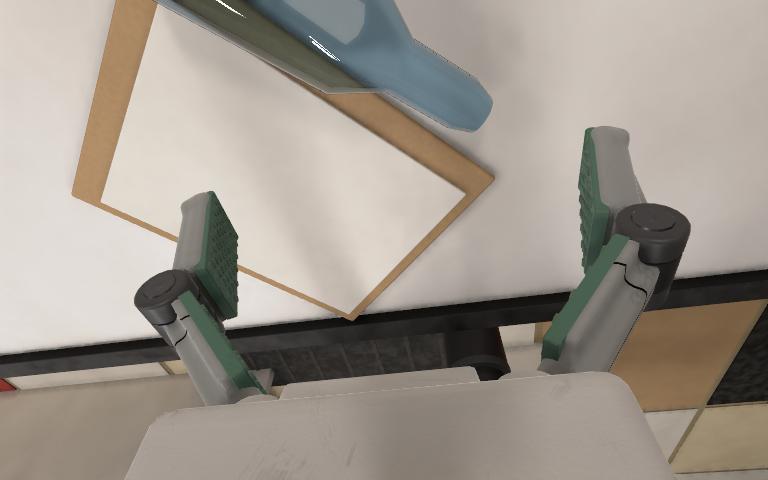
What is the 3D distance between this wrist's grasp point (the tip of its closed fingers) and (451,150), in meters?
0.250

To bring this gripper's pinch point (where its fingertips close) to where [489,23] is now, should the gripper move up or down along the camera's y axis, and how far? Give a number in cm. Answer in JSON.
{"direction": "up", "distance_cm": 15.6}

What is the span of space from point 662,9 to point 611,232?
0.320 metres

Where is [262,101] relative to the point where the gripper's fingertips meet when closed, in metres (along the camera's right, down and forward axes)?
(-0.113, -0.103, 0.201)

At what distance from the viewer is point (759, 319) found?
1817 millimetres

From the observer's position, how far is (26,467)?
189.8 centimetres

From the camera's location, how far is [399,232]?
1.475 ft

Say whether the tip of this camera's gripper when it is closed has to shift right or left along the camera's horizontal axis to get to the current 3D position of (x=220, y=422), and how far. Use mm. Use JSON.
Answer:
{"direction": "left", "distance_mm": 30}

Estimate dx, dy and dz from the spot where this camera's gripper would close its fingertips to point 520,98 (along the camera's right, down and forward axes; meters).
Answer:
(0.121, -0.108, 0.208)

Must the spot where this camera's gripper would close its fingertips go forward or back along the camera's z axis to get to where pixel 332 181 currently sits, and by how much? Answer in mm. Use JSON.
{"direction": "forward", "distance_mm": 252}

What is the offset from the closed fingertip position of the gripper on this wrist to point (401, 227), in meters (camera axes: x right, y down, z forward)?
(0.016, 0.007, 0.288)

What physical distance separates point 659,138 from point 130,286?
2.095 feet

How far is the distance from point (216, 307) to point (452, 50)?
0.300m

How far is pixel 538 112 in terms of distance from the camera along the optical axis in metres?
0.373

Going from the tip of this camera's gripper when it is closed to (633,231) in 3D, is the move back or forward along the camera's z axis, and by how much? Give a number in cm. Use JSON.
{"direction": "back", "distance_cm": 6.1}

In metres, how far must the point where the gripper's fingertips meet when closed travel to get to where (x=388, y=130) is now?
0.236

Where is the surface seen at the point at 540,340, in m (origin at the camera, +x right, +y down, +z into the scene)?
(0.763, 0.490, 1.950)

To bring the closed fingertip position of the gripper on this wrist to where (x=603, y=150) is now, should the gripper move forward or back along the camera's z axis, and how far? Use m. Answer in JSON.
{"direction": "back", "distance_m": 0.032}

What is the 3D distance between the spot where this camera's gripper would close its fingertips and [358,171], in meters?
0.251

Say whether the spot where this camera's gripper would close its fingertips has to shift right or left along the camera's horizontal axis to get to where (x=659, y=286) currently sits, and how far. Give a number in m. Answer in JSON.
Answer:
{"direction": "right", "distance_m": 0.066}
